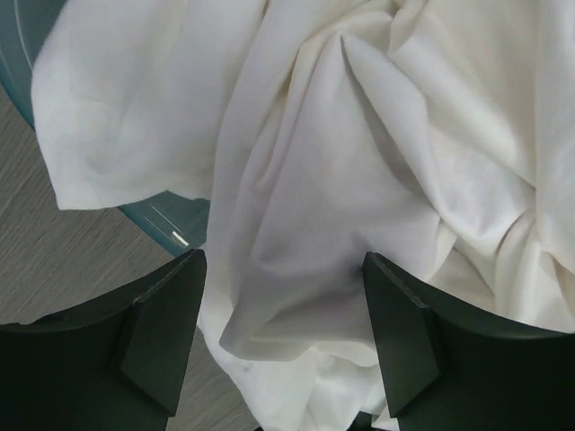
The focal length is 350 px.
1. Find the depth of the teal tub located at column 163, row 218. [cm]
The distance between the lens and the teal tub located at column 163, row 218 is 25.7cm.
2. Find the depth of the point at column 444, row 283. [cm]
The distance between the lens and the point at column 444, row 283 is 17.6cm.
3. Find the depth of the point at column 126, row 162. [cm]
The distance between the lens and the point at column 126, row 162 is 15.9cm.
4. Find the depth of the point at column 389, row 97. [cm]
The distance between the lens and the point at column 389, row 97 is 13.2cm.
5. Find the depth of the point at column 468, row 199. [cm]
The distance between the lens and the point at column 468, row 199 is 14.4cm.
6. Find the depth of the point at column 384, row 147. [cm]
The distance between the lens and the point at column 384, row 147 is 14.4cm.
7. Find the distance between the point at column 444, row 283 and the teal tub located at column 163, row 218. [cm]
As the crow flies, the point at column 444, row 283 to the teal tub located at column 163, row 218 is 19.1cm.
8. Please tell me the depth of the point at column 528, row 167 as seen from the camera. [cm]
From where the picture was taken, the point at column 528, row 167 is about 13.5cm away.
